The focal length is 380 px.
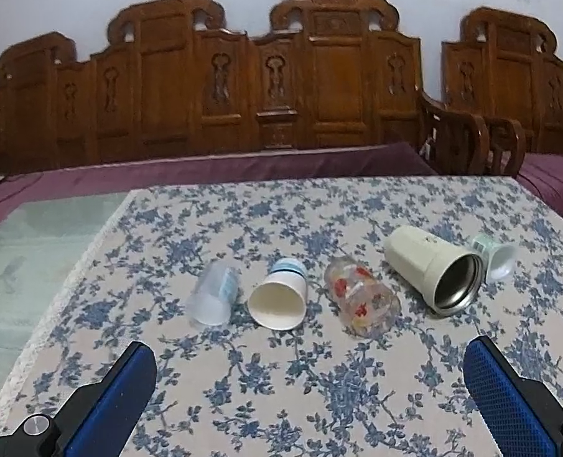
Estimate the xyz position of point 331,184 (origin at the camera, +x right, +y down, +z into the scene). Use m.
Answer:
(0.113, -0.100, 0.866)

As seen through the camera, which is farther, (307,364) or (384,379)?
(307,364)

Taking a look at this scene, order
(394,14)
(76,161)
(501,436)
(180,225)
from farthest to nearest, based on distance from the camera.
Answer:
(76,161) > (394,14) > (180,225) > (501,436)

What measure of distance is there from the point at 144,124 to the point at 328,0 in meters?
0.916

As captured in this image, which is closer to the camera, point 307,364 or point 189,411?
point 189,411

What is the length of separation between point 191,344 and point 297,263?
0.582 ft

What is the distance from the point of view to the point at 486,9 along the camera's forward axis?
4.237 ft

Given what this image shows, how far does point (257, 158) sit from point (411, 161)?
576 mm

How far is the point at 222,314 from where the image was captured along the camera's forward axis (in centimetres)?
46.5

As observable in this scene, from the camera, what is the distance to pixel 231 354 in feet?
1.423

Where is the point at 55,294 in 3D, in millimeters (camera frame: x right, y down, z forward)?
(-376, 106, 546)

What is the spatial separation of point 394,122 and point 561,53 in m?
0.972

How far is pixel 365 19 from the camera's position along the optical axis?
4.460 ft

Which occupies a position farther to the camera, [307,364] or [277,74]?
[277,74]

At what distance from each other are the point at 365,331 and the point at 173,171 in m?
1.082

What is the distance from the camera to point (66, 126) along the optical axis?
59.71 inches

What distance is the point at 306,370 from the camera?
40.2cm

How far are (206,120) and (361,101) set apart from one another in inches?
24.96

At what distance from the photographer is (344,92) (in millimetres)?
1450

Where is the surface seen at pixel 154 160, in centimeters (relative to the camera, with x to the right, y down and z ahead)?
(-53.1, -28.1, 151.5)

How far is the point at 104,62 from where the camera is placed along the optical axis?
56.58 inches

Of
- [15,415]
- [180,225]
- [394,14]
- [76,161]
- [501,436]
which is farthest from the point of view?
[76,161]

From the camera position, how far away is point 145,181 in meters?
1.295
